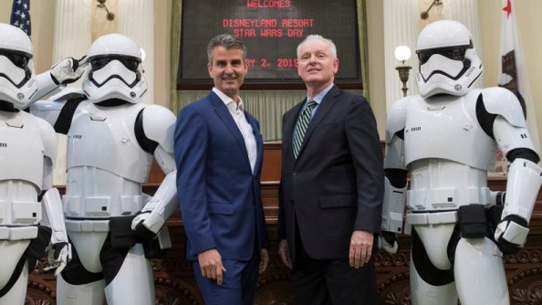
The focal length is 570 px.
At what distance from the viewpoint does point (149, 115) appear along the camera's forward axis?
2535 millimetres

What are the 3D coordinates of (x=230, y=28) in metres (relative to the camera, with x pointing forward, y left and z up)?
(8.72, 0.61, 1.87)

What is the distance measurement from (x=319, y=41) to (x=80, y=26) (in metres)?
6.43

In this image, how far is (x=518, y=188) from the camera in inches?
85.0

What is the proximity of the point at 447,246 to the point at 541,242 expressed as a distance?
1061mm

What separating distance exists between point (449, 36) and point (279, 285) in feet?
5.14

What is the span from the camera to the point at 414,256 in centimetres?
247

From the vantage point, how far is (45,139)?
8.00ft

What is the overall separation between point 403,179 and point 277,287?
3.12 feet

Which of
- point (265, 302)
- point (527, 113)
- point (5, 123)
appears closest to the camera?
point (5, 123)

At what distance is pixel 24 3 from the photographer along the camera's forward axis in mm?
7253

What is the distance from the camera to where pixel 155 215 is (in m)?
2.35

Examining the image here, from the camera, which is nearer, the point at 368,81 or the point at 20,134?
the point at 20,134

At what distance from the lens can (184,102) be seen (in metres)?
8.60

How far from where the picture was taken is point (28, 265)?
2.28m

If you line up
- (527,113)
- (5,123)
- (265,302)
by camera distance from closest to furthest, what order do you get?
(5,123)
(265,302)
(527,113)

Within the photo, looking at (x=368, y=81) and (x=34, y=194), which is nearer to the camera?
(x=34, y=194)

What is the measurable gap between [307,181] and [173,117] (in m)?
0.68

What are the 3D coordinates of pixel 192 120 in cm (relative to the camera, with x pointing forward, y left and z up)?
(236, 32, 13)

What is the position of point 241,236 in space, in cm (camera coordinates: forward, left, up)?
(229, 12, -34)

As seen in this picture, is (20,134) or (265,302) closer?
(20,134)

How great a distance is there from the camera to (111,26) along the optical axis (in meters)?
8.40

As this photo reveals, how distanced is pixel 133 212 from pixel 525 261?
6.95 feet
